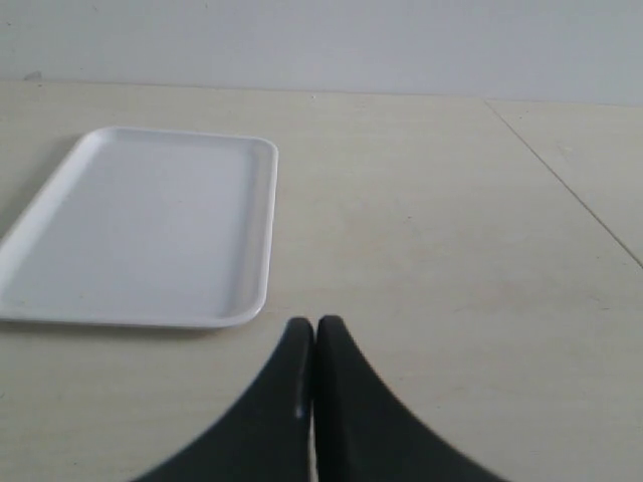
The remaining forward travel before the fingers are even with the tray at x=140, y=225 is 28.9 cm.
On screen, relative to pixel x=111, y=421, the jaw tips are higher.
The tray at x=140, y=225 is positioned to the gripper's left.
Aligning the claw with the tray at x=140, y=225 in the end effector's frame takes 14.6 cm left and 7.8 cm down.
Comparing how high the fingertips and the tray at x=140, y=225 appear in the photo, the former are lower.
